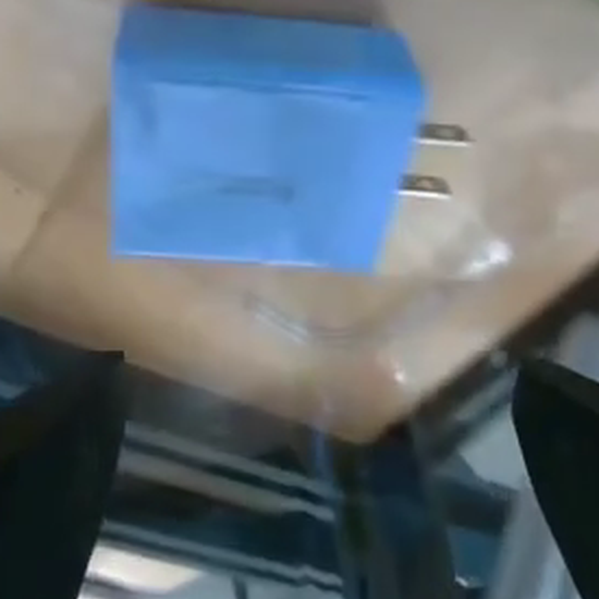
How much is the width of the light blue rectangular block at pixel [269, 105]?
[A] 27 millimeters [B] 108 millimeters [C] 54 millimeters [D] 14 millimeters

C

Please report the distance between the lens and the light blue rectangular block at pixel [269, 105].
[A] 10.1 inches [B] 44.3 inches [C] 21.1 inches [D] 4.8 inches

D

